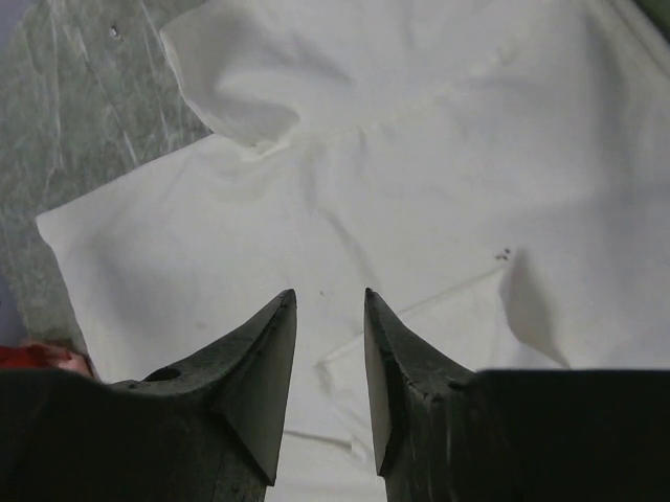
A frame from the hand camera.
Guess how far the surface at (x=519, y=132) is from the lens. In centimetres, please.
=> 21.4 cm
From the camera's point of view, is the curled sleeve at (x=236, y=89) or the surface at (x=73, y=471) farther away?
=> the curled sleeve at (x=236, y=89)
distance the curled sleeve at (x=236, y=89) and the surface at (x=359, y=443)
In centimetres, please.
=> 28.6 cm
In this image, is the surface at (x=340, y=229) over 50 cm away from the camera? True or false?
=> false
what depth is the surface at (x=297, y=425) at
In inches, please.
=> 14.5 in
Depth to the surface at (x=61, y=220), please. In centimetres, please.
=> 51.0 cm
